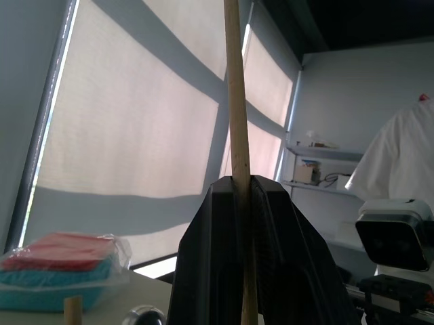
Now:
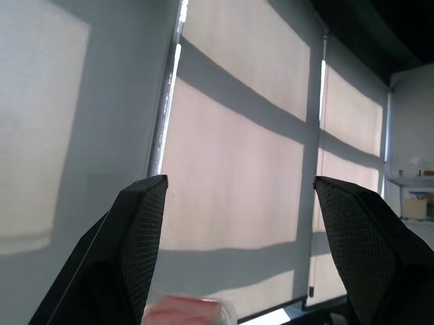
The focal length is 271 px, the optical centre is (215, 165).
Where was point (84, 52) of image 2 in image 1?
out of view
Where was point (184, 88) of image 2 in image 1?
[92, 9]
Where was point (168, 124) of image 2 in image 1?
[70, 49]
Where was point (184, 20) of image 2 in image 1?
out of view
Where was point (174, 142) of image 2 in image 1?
[77, 72]
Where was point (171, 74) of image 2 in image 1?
out of view
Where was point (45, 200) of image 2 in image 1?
out of view
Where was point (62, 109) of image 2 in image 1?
out of view
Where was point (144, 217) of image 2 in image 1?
on the gripper
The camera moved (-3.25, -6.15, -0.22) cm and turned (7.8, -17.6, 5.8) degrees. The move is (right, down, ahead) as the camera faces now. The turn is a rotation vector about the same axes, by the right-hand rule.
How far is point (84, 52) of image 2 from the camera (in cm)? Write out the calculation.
Match in image 1: out of view, so can't triangulate
Estimated depth ~ 82.2 cm
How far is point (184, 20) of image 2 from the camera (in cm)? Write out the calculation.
Match in image 1: out of view, so can't triangulate
Estimated depth ~ 105.0 cm
